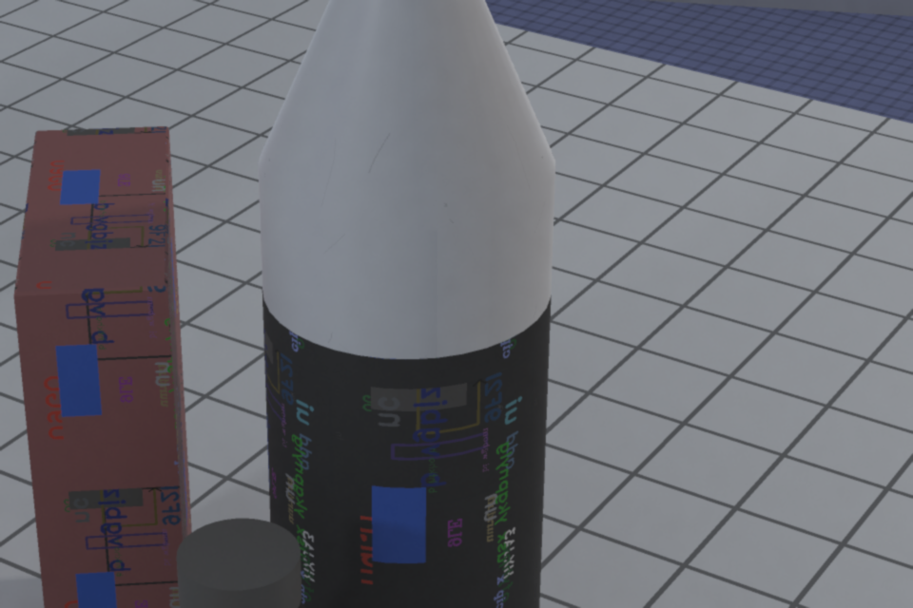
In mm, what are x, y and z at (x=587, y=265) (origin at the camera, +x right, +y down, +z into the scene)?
(54, -16, 914)

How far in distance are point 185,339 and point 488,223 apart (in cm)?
33.8

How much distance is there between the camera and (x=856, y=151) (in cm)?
101.3

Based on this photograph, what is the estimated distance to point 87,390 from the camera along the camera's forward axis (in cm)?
57.5

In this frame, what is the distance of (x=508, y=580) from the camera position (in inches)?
23.59

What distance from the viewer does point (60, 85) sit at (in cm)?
106.9

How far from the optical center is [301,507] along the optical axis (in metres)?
0.59

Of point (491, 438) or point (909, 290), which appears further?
point (909, 290)

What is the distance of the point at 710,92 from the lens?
107.0 cm

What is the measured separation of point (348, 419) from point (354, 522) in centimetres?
3.2

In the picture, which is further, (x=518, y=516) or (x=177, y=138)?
(x=177, y=138)

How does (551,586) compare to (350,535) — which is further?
(551,586)

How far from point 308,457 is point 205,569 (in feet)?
0.18

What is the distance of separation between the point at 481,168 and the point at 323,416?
3.11 inches

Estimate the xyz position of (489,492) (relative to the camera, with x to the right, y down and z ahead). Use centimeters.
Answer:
(0.9, 4.9, 57.9)

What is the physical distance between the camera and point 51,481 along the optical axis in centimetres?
58.7

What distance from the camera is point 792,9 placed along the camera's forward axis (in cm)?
358.7
